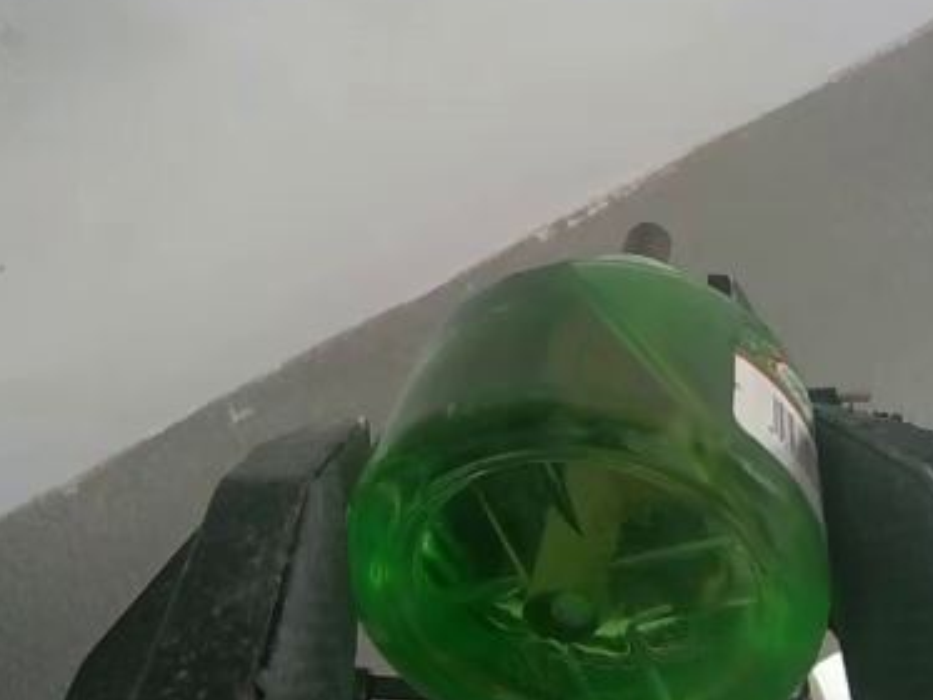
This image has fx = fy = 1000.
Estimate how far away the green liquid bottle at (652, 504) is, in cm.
8.6
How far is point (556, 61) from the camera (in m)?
0.421
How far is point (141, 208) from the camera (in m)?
0.338
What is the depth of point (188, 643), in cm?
6.4
